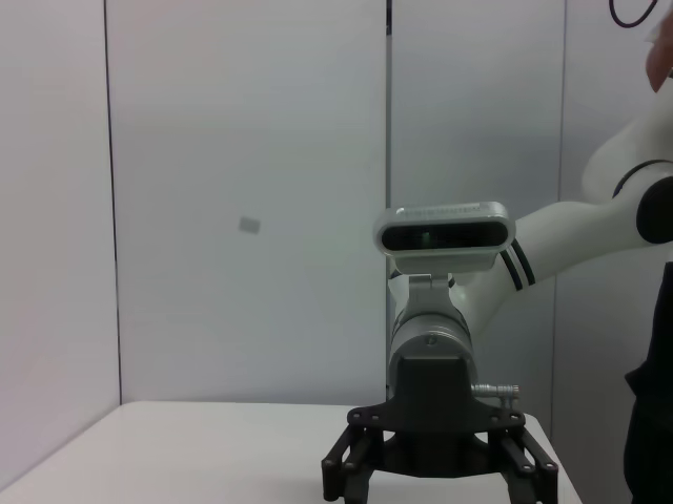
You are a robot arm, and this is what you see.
[request] does the surface at (538, 369) sit further than 2000 millimeters away from the lens
Answer yes or no.
[reply] no
[request] What's the camera's distance to the surface at (325, 177) (millimetres)?
[reply] 890 millimeters
[request] Quick sanity check: the surface at (55, 47) more than 1000 millimeters out from the camera? Answer yes or no.
[reply] no
[request] What distance separates the surface at (366, 118) from the camera (millimetres)?
[reply] 884 millimeters
[request] Depth to the surface at (227, 251), please. (in millimetres)
[reply] 895 millimeters
[request] What is the distance between the camera and the surface at (328, 401) (millimetres)?
[reply] 919 millimeters
[request] How far off is the surface at (90, 150) from whoever took this picture (millimetres)?
[reply] 814 millimeters
